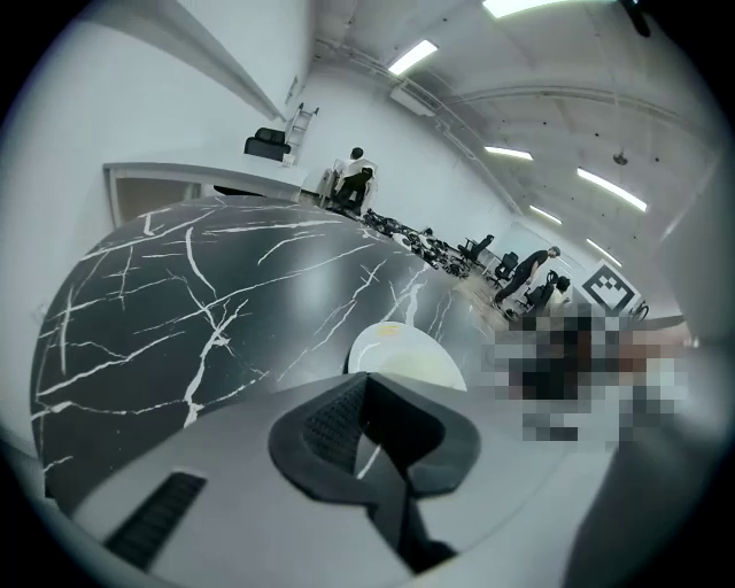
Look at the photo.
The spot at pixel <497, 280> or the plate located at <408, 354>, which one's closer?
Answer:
The plate located at <408, 354>
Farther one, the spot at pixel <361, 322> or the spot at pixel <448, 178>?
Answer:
The spot at pixel <448, 178>
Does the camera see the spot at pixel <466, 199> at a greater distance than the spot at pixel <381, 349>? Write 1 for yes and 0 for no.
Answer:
1
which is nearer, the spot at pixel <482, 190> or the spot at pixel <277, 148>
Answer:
The spot at pixel <277, 148>
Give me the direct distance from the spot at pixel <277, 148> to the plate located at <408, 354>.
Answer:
About 229 centimeters
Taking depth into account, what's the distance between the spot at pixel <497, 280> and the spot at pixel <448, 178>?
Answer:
About 339 centimeters
